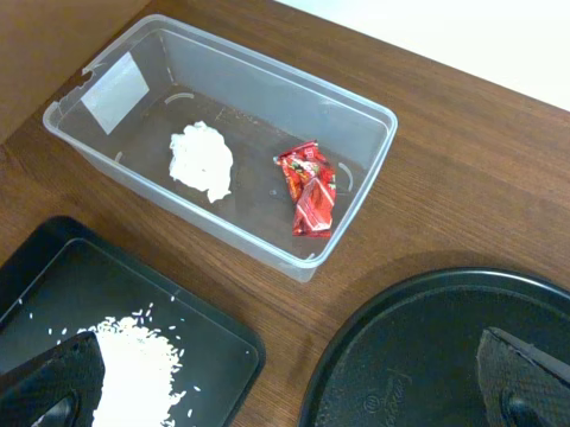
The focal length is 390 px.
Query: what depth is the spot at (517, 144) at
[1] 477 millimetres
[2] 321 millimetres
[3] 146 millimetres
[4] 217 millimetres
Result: [1] 477 millimetres
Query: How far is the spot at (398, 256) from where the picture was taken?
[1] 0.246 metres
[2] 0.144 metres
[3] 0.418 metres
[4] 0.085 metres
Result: [3] 0.418 metres
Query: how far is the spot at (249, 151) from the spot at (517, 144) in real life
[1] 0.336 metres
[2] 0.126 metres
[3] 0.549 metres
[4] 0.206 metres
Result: [1] 0.336 metres
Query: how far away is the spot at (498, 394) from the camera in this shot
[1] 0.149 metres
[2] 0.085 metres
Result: [2] 0.085 metres
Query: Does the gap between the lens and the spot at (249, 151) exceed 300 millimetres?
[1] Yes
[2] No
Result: [1] Yes
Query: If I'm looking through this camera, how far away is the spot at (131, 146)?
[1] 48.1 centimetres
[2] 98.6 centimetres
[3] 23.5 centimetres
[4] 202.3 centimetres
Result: [1] 48.1 centimetres
